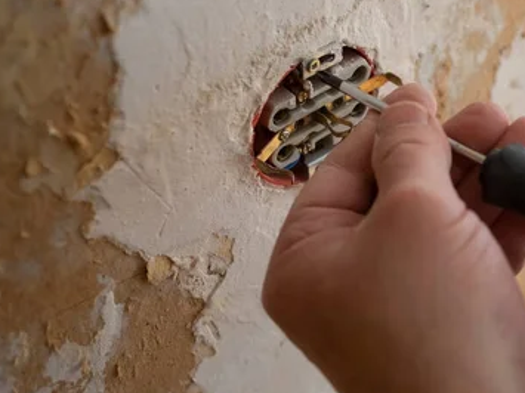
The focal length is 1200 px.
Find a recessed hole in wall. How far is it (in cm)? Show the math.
Pixel: (309, 114)
Endpoints: (259, 173), (364, 52)
Size in pixels = √((364 − 259)² + (173 − 52)²) = 160 px
Actual size ≈ 6.8 cm
Depth = focal length × actual size ÷ size in pixels = 1200 × 6.8 ÷ 160 = 51.0 cm
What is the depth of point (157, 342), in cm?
50.3
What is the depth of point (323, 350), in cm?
43.0
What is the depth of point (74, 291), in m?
0.456
